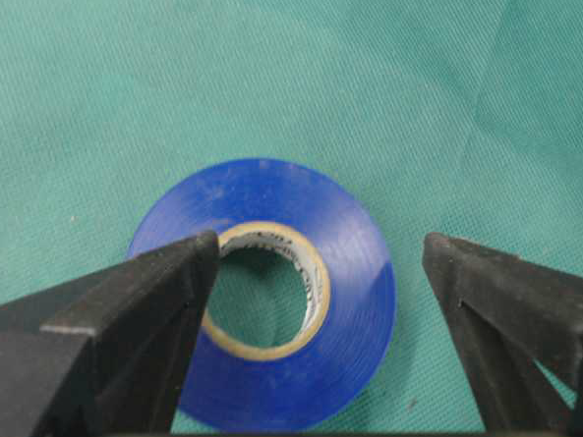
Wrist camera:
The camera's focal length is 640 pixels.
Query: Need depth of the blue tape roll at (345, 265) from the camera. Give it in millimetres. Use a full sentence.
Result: The z-distance from the camera to the blue tape roll at (345, 265) is 170 millimetres.
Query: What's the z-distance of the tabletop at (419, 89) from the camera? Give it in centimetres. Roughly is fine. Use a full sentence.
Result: The camera sees the tabletop at (419, 89) at a depth of 21 centimetres.
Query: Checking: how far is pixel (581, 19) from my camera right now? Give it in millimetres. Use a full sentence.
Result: The z-distance from the camera to pixel (581, 19) is 232 millimetres.
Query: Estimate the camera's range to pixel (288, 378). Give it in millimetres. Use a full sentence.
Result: The depth of pixel (288, 378) is 160 millimetres.
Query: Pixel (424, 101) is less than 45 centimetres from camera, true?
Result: Yes.
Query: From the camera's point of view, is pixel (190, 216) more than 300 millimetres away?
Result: No.
